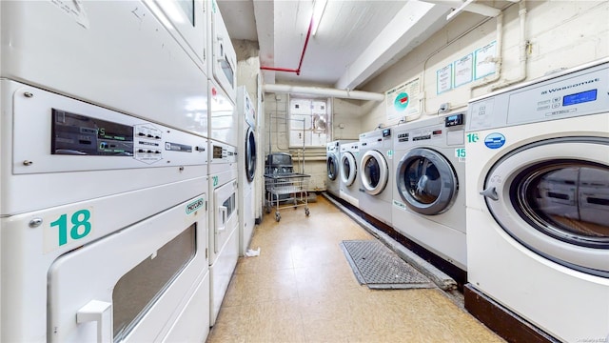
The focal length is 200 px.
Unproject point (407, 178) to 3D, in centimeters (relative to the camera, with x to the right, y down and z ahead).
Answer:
(95, 7, 185)

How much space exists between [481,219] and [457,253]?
44 centimetres

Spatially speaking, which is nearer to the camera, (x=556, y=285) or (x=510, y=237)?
(x=556, y=285)

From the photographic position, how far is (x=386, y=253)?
1.85m

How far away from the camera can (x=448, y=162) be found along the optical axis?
142 centimetres

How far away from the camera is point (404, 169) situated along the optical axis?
1.83m

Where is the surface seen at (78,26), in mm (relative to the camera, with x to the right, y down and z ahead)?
(-385, -247, 343)

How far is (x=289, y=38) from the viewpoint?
2.85 metres

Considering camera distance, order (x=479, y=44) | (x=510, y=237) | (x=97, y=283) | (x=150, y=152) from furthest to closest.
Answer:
(x=479, y=44) → (x=510, y=237) → (x=150, y=152) → (x=97, y=283)

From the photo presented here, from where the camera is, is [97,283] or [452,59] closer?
[97,283]

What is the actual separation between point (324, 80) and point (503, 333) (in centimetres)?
440

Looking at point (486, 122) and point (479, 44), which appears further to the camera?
point (479, 44)

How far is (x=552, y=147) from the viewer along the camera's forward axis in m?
0.77

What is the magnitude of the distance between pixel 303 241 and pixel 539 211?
174cm

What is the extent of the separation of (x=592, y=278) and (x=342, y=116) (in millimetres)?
4210

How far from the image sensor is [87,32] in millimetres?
358

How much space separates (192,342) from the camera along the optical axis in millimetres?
785

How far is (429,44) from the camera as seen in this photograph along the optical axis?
9.02 feet

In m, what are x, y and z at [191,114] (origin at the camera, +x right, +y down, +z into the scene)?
(-0.43, -0.22, 0.77)

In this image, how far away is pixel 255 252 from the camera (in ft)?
6.11

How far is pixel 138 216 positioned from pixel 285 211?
285 centimetres

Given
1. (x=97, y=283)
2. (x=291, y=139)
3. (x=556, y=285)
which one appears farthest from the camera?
(x=291, y=139)

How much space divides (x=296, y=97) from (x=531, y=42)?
11.4 feet
